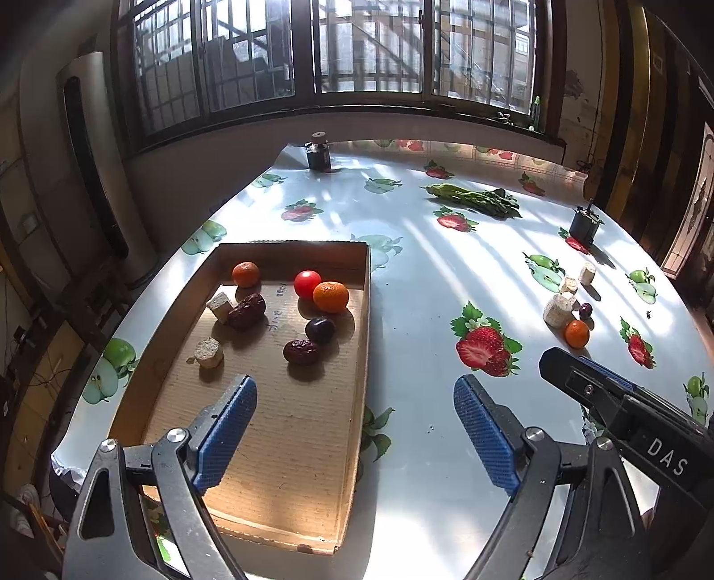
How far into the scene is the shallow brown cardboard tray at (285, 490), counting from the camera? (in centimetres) 15.7 centimetres
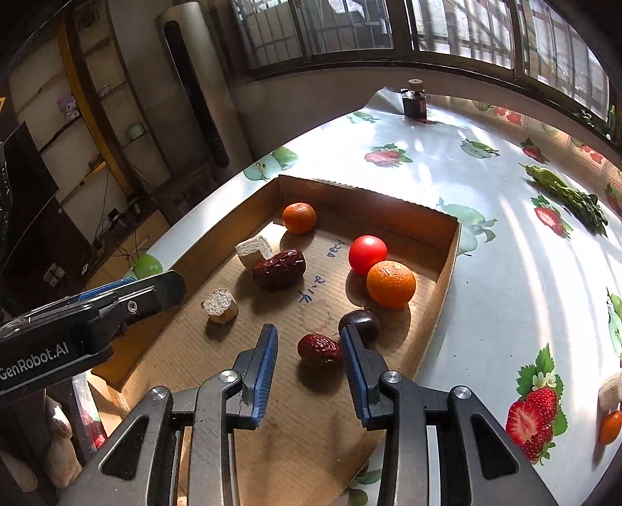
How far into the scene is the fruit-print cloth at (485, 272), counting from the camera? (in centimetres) 16.6 centimetres
